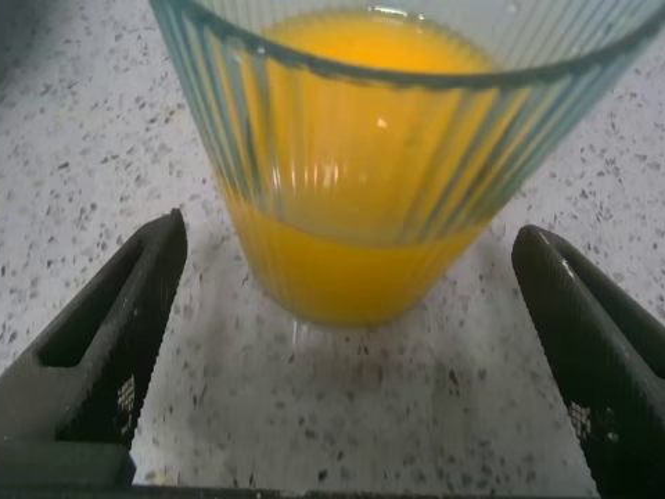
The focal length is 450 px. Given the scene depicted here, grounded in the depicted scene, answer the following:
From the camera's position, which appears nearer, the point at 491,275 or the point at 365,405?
the point at 365,405

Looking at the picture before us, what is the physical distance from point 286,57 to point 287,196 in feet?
0.097

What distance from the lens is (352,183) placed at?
0.070 metres

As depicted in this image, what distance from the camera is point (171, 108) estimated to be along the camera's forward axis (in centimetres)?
18.6

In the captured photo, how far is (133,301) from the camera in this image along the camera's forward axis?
0.293ft

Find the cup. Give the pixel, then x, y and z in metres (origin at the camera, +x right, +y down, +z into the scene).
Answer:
(405,132), at (0.009, -0.015, 0.058)

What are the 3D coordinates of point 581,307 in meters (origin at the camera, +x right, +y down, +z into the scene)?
(0.052, 0.012, 0.096)

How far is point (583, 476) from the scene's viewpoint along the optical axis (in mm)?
132

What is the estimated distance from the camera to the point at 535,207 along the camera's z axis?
175mm

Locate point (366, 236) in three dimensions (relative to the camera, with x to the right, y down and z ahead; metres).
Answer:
(0.006, -0.002, 0.084)

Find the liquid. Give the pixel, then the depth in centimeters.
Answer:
[355, 250], 9.0 centimeters

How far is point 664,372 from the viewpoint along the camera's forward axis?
82mm

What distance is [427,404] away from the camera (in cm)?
13.8

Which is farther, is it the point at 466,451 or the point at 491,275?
the point at 491,275

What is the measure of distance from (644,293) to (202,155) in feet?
0.556

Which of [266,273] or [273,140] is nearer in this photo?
[273,140]

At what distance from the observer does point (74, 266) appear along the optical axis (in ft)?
0.492

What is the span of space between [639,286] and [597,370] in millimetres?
93

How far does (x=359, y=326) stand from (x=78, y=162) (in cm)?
12.5
